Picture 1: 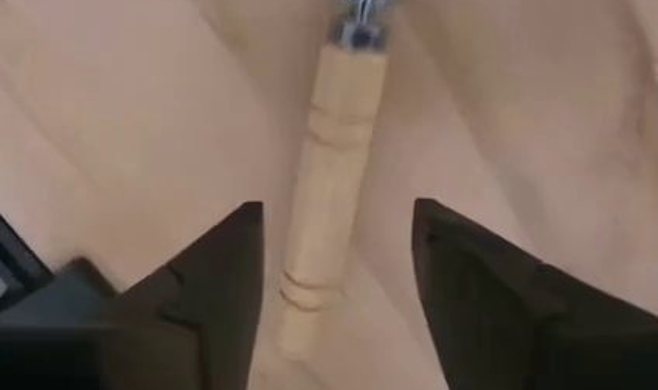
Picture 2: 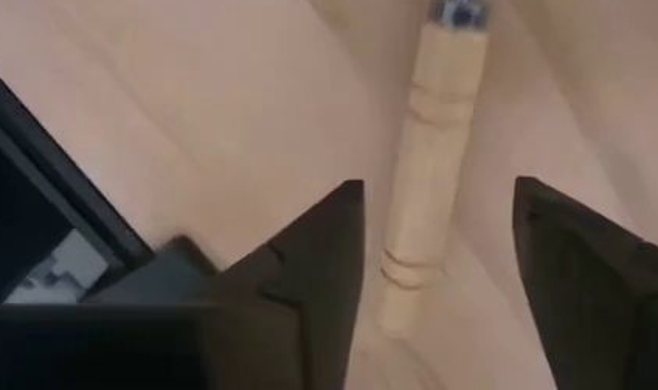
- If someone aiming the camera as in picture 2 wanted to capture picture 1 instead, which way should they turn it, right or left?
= right
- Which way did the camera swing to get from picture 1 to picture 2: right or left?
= left
